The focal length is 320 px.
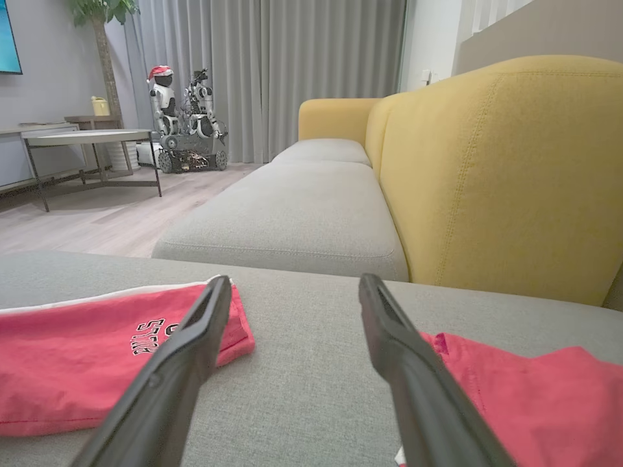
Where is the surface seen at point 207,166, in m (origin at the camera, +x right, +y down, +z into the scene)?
(-1.116, -0.716, 3.425)

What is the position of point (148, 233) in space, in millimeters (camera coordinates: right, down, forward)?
(-858, -3, 1640)

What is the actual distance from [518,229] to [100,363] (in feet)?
1.919

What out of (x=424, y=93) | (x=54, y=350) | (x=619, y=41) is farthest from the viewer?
(x=424, y=93)

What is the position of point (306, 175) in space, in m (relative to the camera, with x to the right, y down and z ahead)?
(-0.019, -0.210, 1.191)

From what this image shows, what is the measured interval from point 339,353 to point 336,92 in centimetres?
371.6

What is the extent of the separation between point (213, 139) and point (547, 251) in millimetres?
3419

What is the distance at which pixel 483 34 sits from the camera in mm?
1317

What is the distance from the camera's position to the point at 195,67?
3618mm

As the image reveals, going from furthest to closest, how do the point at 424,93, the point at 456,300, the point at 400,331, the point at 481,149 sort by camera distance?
the point at 424,93
the point at 481,149
the point at 456,300
the point at 400,331

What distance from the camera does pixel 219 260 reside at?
65.3cm

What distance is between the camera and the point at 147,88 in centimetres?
364.1

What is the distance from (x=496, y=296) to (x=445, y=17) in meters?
1.955

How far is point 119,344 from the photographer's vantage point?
27.5 cm

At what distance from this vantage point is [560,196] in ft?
1.631

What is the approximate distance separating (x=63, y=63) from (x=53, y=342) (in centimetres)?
355.7

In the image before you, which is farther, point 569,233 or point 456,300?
point 569,233

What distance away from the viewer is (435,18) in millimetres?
2074

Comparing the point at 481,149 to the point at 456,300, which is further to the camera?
the point at 481,149

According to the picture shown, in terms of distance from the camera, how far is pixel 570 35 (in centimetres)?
77.5

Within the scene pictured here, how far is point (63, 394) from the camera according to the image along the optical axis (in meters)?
0.211

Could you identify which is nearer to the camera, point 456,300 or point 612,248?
point 456,300

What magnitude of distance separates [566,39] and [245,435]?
1.044m
